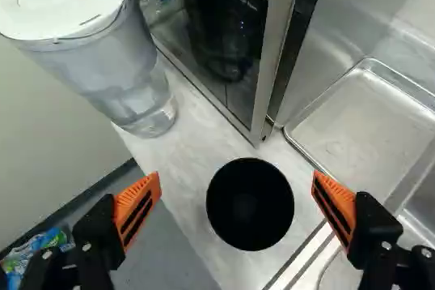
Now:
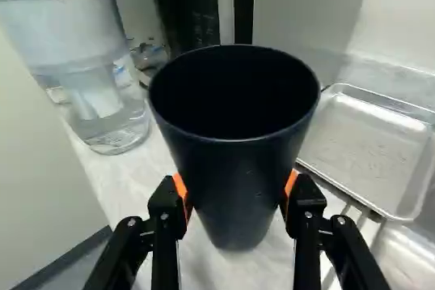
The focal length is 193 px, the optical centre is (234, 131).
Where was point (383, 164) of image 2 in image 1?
[385, 160]
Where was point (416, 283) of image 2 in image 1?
hidden
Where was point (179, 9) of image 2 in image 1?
[213, 25]
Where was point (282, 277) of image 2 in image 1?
[286, 246]
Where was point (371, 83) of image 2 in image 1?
[403, 64]
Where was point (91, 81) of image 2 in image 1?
[130, 94]
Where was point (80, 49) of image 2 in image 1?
[119, 75]
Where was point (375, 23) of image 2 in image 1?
out of view
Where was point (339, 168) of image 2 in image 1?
[345, 162]
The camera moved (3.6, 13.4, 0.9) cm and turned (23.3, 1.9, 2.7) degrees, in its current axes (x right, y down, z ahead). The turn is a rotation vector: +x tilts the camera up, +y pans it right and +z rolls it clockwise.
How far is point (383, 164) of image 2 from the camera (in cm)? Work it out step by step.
Same point in image 1: (385, 160)
Lens distortion: small
Corrected for the turn = (385, 160) rotated by (-23.3, -1.9, -2.7) degrees = (400, 240)
Shift in y = 240 − 164 = 76 px
Pixels from centre = 240 − 131 = 109 px
Depth = (focal length × move down − pixels from centre × move ahead) / shift = (193 × 13.4 − 109 × 0.9) / 76 = (2586.2 − 98.1) / 76 = 2488.1 / 76 = 32.7 cm
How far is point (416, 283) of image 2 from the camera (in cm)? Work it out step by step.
Same point in image 1: hidden, so can't triangulate
Estimated depth ≈ 35.8 cm
